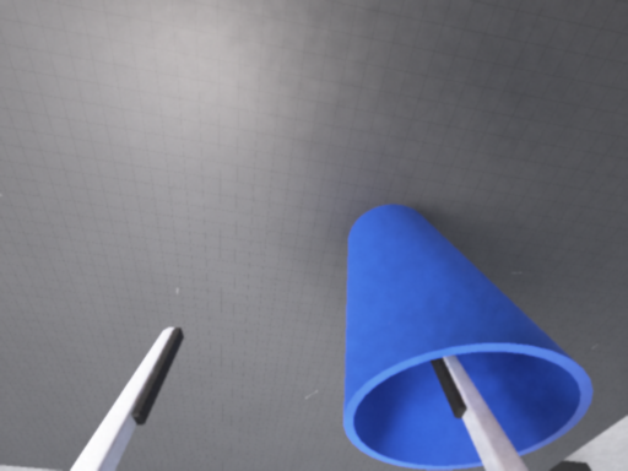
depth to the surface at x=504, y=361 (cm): 11.1
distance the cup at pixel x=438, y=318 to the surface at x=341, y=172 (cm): 9.9
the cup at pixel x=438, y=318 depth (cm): 7.8
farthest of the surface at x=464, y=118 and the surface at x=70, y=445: surface at x=70, y=445
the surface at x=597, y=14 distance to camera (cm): 11.8
